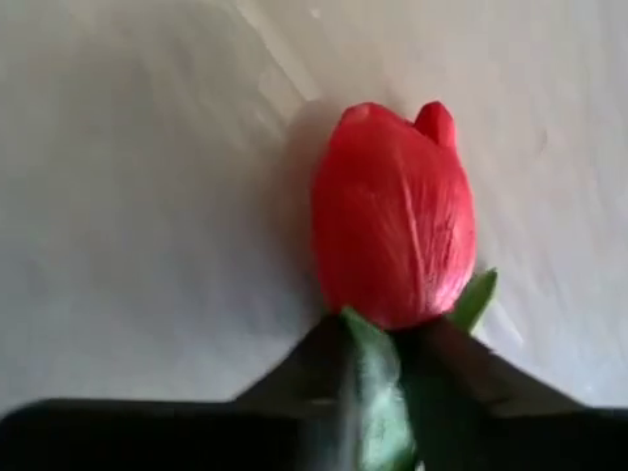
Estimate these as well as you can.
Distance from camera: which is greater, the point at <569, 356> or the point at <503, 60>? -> point at <569, 356>
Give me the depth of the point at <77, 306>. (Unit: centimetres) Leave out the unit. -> 8.6
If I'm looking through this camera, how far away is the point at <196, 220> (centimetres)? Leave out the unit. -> 8.8
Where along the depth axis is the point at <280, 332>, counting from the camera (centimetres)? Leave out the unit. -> 10.1
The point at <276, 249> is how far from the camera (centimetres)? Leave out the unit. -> 9.5
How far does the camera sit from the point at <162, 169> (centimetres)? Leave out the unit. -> 8.3
